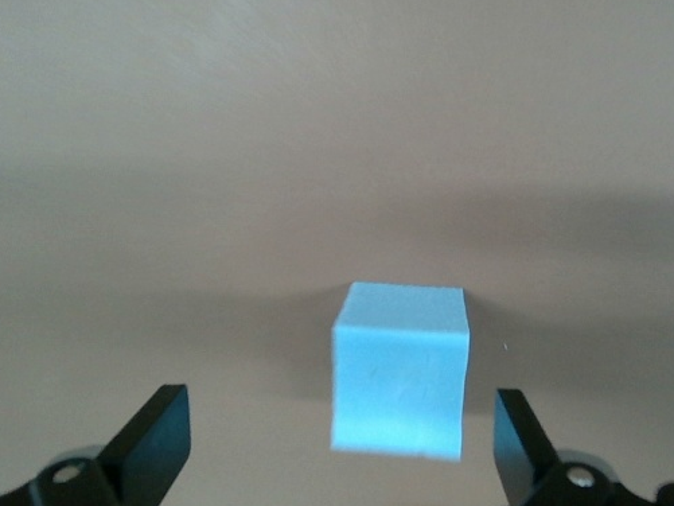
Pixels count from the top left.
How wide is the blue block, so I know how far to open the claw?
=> 57 mm
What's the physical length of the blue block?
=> 81 mm
